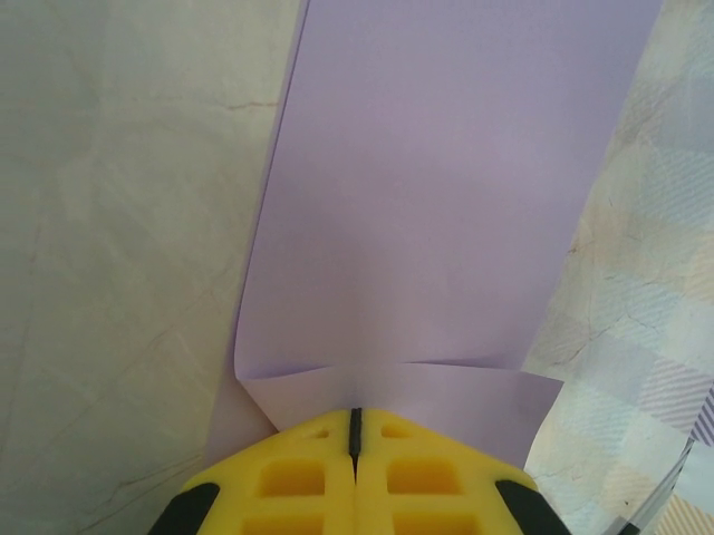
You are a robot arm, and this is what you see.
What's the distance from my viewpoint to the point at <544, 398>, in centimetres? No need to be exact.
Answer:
15 centimetres
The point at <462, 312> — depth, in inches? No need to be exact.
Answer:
4 inches
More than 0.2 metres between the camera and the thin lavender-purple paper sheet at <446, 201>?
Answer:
no
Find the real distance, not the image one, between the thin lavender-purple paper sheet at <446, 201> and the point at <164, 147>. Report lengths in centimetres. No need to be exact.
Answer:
6 centimetres
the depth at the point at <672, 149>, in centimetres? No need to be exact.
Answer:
17 centimetres
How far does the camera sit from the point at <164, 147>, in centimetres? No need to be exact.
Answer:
5 centimetres
